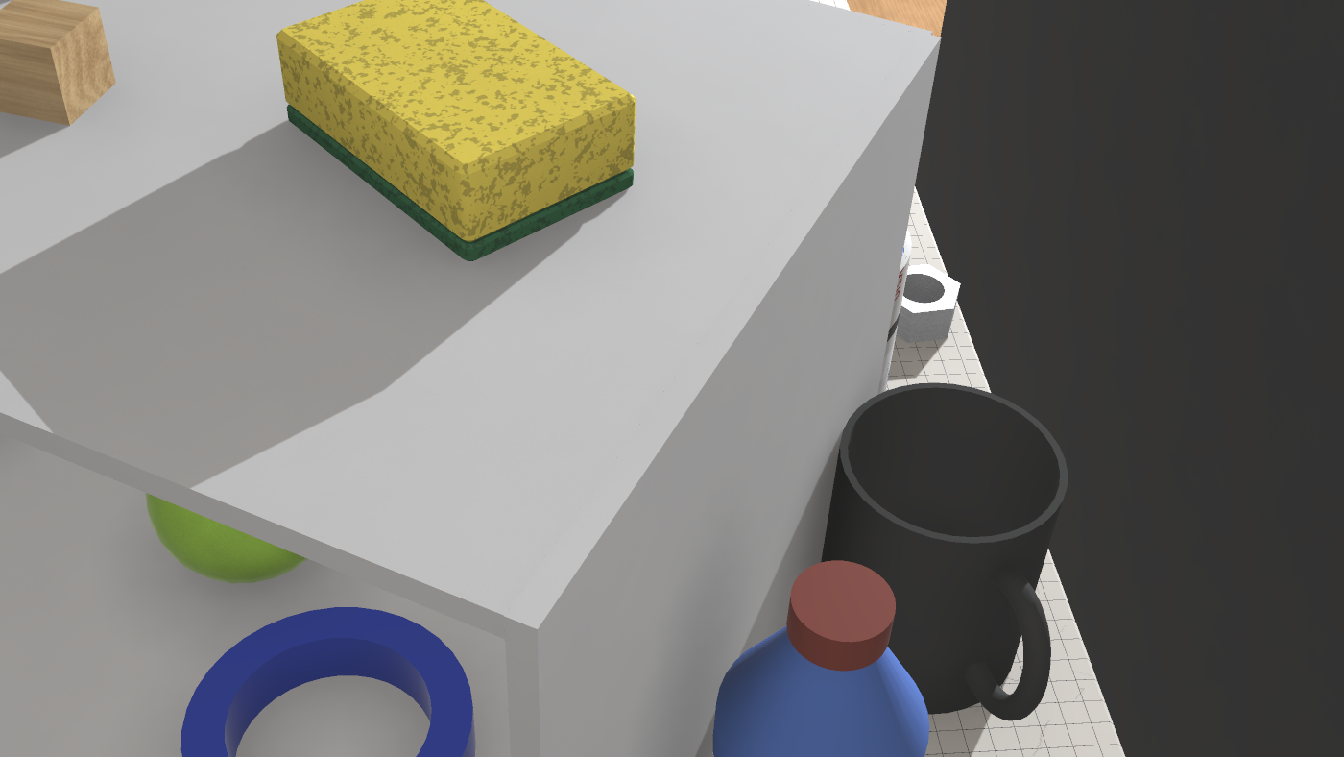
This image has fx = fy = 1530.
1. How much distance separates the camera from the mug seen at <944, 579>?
approx. 569 mm
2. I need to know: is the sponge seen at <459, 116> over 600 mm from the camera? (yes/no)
no
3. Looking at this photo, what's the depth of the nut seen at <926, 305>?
approx. 791 mm
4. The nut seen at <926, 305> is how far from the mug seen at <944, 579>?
approx. 252 mm
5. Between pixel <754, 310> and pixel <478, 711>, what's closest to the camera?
pixel <754, 310>
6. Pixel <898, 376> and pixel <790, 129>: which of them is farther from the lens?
pixel <898, 376>
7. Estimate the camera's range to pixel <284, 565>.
approx. 625 mm
